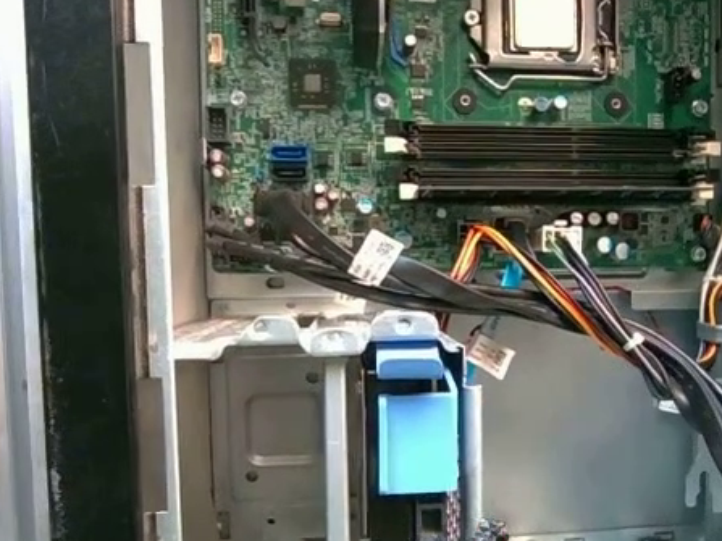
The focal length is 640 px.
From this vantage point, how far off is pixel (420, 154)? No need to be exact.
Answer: 29cm
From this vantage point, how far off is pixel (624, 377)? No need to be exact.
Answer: 33cm
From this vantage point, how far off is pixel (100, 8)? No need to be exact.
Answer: 14cm
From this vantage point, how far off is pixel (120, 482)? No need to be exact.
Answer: 14cm
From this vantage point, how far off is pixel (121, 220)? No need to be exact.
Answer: 15cm
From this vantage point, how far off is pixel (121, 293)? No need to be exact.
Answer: 14cm
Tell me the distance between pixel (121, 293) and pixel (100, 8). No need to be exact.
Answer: 6cm
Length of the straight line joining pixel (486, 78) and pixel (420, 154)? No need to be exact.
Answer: 5cm
